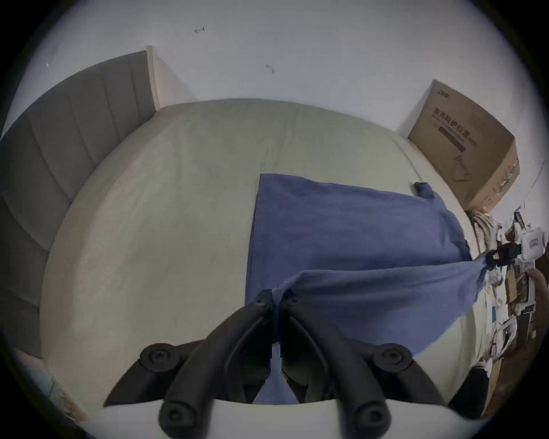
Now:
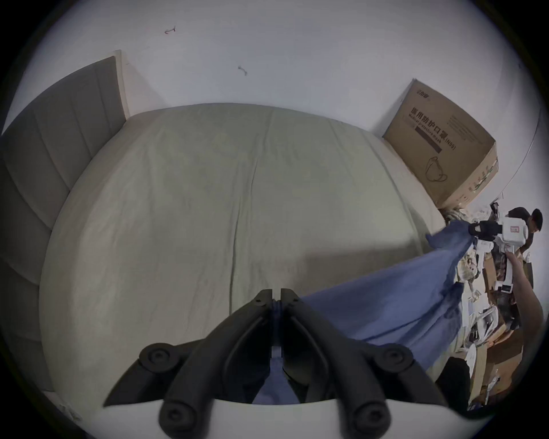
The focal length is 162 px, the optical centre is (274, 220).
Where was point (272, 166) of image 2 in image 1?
[302, 153]
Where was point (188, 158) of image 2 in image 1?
[216, 143]
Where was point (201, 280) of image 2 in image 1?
[221, 256]
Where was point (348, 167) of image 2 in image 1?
[377, 161]
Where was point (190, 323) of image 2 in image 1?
[202, 303]
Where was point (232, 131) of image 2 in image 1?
[261, 123]
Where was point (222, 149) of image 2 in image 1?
[250, 137]
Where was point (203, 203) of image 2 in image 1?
[230, 182]
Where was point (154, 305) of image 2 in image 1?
[164, 281]
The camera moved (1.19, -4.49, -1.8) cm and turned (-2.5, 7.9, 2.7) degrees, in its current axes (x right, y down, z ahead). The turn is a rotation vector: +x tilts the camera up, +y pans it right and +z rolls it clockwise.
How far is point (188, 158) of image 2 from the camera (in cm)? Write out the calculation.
In image 1: (216, 143)
Lens distortion: too large to triangulate
Depth: about 34.7 cm
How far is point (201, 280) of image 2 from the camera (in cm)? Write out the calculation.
In image 1: (221, 256)
Lens distortion: too large to triangulate
Depth: about 21.3 cm
